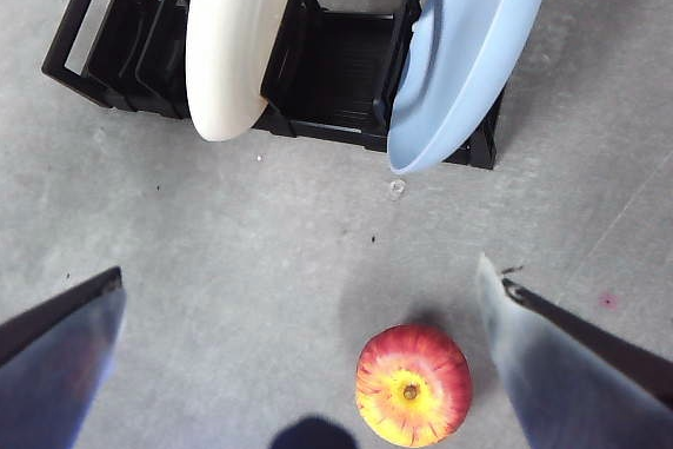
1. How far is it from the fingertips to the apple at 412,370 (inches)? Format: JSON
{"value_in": 8.2}
